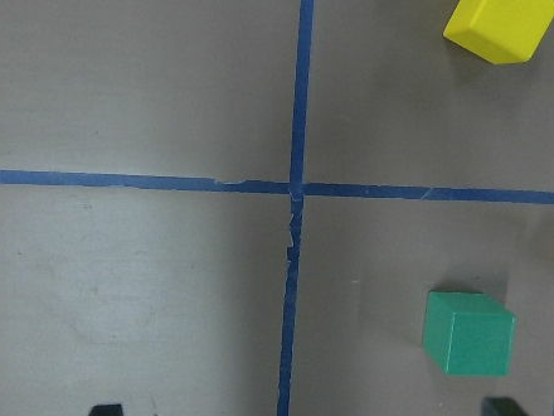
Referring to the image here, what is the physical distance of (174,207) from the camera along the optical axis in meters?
0.44

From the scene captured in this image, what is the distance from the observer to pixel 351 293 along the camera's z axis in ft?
1.55

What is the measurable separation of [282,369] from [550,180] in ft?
0.87

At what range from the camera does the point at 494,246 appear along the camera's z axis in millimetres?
480

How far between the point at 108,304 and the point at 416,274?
24.6 cm

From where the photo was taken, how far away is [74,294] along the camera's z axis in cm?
44.9

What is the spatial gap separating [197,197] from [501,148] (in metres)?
0.24

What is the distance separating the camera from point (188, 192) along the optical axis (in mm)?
443

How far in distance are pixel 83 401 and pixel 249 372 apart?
13.6 centimetres

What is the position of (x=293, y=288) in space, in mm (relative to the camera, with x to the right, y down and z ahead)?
(13, 64, 468)

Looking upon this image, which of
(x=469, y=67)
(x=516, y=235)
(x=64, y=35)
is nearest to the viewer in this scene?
(x=64, y=35)

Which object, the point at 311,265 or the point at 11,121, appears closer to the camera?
the point at 11,121

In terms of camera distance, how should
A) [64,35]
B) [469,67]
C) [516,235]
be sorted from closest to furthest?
1. [64,35]
2. [469,67]
3. [516,235]

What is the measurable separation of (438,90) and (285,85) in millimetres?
118

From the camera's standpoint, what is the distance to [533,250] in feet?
1.59

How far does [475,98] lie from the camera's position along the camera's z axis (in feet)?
1.49

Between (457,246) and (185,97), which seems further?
(457,246)

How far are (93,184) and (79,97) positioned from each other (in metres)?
0.07

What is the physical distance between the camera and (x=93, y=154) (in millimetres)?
429

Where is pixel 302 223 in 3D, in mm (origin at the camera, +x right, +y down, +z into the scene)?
(20, 12, 458)

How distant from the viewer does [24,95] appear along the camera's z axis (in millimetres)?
415

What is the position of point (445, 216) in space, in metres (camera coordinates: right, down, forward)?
(0.134, 0.006, 0.470)

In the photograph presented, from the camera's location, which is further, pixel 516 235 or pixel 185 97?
pixel 516 235
